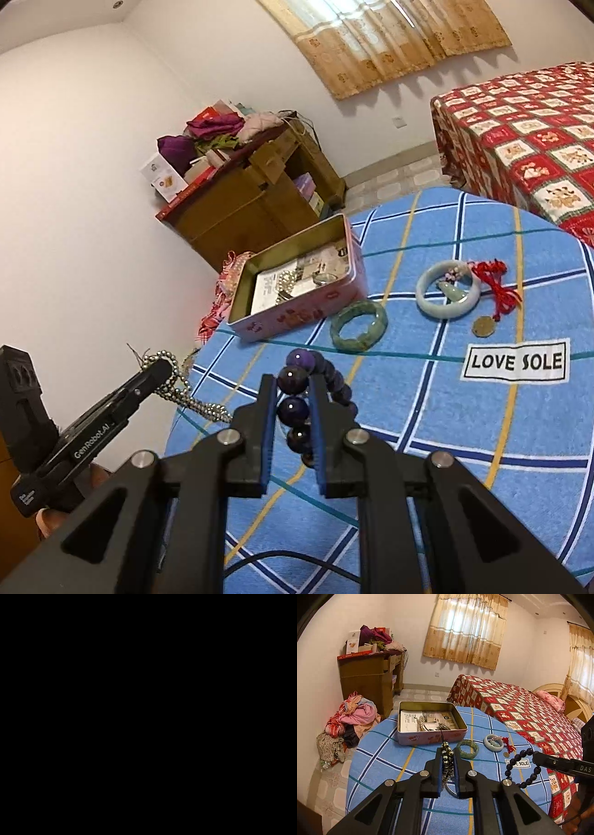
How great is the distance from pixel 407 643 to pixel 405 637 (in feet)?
0.417

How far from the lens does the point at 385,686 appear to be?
3.488 feet

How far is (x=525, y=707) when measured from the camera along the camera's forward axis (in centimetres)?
80.5

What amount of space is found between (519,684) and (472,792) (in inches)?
123.46

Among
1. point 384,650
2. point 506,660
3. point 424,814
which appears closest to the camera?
point 424,814

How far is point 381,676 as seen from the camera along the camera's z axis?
0.904m

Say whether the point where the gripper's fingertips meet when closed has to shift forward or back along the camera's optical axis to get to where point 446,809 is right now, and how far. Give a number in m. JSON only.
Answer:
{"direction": "forward", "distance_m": 0.041}

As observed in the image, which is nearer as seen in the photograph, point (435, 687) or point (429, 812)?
point (429, 812)

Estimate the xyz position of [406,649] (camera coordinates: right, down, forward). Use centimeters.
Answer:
(-73.1, -130.4, 166.9)

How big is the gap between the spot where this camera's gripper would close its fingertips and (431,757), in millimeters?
161

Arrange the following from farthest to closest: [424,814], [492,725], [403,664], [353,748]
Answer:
[403,664]
[353,748]
[492,725]
[424,814]

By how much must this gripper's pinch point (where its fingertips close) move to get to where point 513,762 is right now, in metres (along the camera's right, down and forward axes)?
(0.115, 0.035, 0.033)

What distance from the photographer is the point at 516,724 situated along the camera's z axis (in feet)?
1.705

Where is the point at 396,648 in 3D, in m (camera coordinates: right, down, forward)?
(-0.645, -0.944, 1.150)

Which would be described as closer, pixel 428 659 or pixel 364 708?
pixel 364 708

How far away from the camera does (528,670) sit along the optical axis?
2134mm

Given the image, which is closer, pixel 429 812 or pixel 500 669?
pixel 429 812

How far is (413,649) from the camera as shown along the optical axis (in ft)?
5.651

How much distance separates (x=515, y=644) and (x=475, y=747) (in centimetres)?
273.0

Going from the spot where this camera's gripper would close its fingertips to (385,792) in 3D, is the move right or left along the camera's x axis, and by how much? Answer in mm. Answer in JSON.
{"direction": "left", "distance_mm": 39}

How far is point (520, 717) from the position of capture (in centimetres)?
58.1

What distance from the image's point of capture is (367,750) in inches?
9.25

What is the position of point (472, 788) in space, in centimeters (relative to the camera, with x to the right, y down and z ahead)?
(1.8, 4.5, 6.7)

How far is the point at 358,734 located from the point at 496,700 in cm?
117.8

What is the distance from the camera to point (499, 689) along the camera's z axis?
111.9cm
